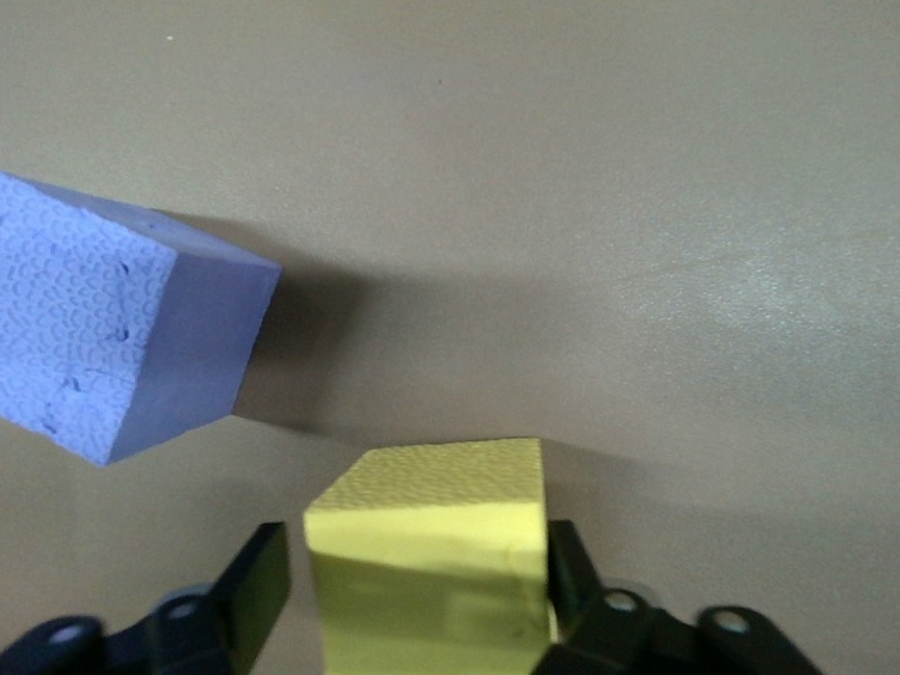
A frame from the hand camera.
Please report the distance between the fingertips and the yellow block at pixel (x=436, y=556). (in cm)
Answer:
roughly 3.8 cm
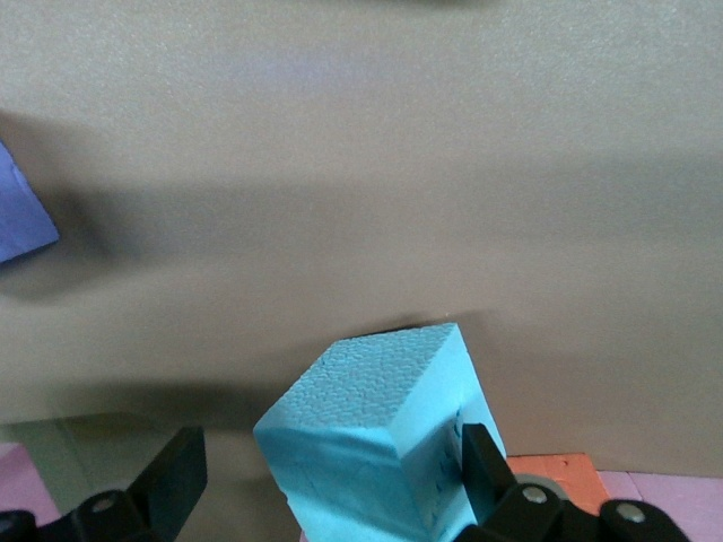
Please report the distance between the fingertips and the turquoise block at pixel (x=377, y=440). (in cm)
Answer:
roughly 4.2 cm
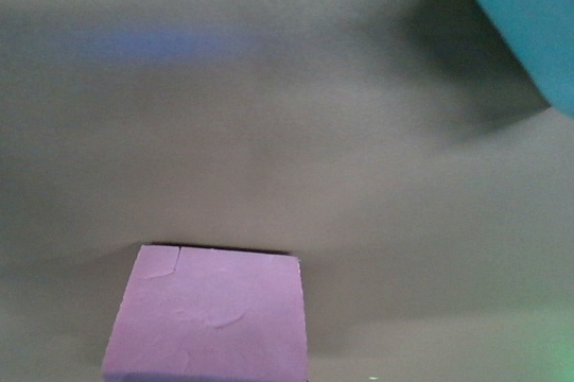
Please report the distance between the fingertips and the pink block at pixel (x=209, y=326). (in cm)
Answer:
roughly 4.5 cm
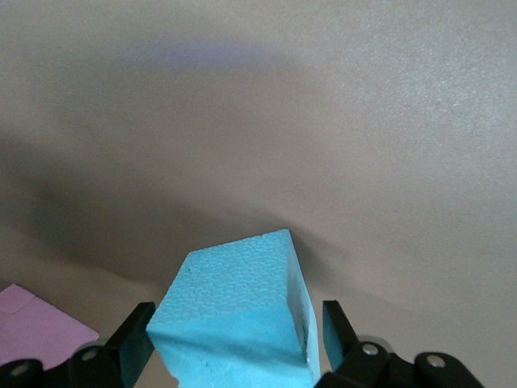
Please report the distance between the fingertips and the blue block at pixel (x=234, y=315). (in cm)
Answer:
roughly 5.5 cm
